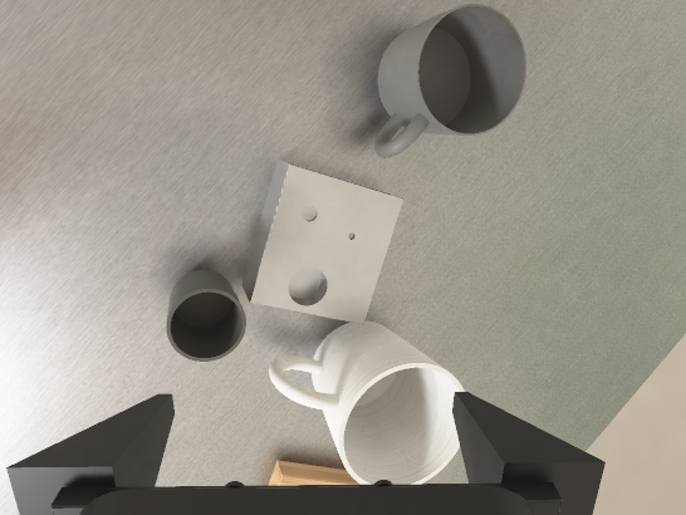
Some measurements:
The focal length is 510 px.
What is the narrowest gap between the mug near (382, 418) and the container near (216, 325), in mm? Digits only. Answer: 29
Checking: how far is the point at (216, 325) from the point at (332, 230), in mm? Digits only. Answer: 108
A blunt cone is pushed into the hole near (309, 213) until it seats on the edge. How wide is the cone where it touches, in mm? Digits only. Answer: 10
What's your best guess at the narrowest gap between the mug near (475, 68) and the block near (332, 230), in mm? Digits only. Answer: 22
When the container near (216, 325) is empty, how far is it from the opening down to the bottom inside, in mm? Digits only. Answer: 47
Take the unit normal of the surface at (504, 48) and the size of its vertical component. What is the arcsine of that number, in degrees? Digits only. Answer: 0
